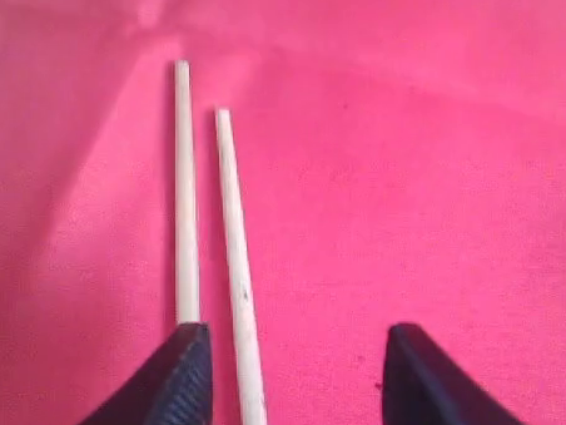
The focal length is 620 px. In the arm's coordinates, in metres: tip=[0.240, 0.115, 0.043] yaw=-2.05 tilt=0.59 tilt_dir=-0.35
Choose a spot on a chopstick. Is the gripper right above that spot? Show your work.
Chopstick: at (246, 345)
Where the gripper would land: (312, 361)
Error right in the image ≈ -0.019 m
Error up in the image ≈ 0.004 m
Image right, in the arm's axes = (cos(yaw), sin(yaw)) = (cos(-2.05), sin(-2.05)) = (-0.461, -0.887)
Image up, in the arm's axes = (-sin(yaw), cos(yaw)) = (0.887, -0.461)
Move = error right · image right + error up · image up = -0.019 · (-0.461, -0.887) + 0.004 · (0.887, -0.461) = (0.012, 0.015) m
Goal = tip + move = (0.240, 0.115) + (0.012, 0.015) = (0.252, 0.130) m
Length of the move = √(0.012² + 0.015²) = 0.019 m
Lined up (within 0.02 m)? 0.019 < 0.02, so yes
